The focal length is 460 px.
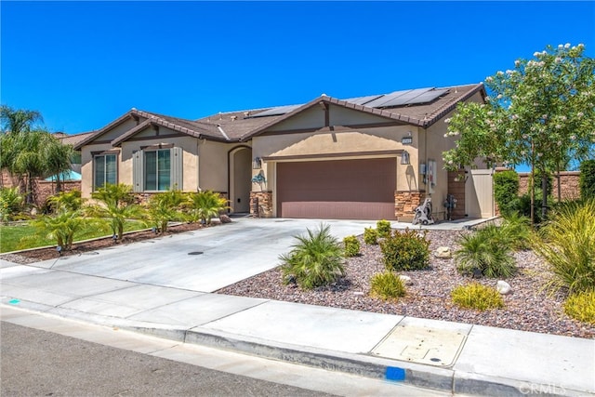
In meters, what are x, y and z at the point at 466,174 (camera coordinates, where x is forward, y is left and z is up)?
(17.77, -6.47, 0.93)

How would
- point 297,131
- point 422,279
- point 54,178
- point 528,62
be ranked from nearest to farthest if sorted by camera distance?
point 422,279, point 528,62, point 297,131, point 54,178

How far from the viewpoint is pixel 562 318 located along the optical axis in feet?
19.4

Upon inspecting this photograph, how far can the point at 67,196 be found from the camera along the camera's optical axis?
17812mm

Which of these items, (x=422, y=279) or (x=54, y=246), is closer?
(x=422, y=279)

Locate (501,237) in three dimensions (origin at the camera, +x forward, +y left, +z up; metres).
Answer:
(8.55, -3.77, -0.72)

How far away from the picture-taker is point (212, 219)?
1730 cm

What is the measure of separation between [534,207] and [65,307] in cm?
1186

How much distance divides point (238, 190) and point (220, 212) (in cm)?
265

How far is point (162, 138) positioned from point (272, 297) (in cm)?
1447

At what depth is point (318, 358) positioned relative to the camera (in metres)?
4.90

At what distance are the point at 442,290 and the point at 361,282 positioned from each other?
54.5 inches

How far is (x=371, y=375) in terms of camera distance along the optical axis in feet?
15.1

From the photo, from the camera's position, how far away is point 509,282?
24.8 ft

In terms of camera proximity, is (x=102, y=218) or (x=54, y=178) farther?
(x=54, y=178)

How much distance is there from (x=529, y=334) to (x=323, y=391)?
2760 millimetres

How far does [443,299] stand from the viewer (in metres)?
6.95

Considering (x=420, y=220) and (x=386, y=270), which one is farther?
(x=420, y=220)

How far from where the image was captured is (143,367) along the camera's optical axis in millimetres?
4805

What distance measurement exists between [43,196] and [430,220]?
2082 cm

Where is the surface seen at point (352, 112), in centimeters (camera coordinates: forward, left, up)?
(1686, -201, 314)

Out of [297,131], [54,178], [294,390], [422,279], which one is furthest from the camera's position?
[54,178]

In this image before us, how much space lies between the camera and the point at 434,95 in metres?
19.0
